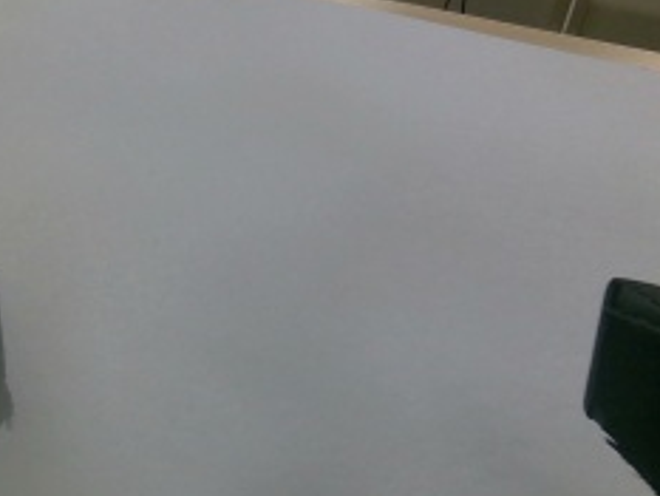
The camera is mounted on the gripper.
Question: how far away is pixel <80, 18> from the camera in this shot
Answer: 379 mm

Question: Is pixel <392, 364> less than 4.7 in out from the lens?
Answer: No

